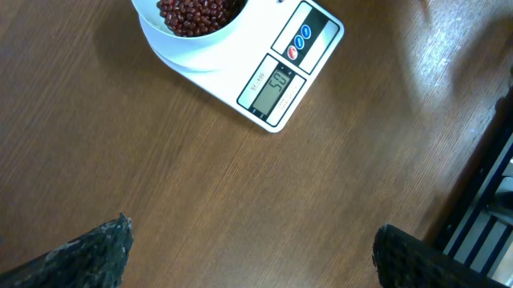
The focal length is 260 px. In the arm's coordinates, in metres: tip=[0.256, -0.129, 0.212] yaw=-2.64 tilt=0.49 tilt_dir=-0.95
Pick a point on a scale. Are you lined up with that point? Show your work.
Scale: at (255, 66)
Spot straight below the gripper: (267, 177)
Gap right in the picture ≈ -0.014 m
Gap up in the picture ≈ 0.129 m
Picture right, in the arm's axes = (cos(yaw), sin(yaw)) = (cos(-2.64), sin(-2.64)) = (-0.877, -0.481)
Picture up, in the arm's axes = (-sin(yaw), cos(yaw)) = (0.481, -0.877)
Move = gap right * picture right + gap up * picture up = -0.014 * (-0.877, -0.481) + 0.129 * (0.481, -0.877) = (0.074, -0.106) m
New position = tip + move = (0.256, -0.129) + (0.074, -0.106) = (0.330, -0.235) m
Distance to move = sqrt(0.074^2 + (-0.106)^2) = 0.129 m
Lined up (within 0.02 m)? 0.129 >= 0.02, so no
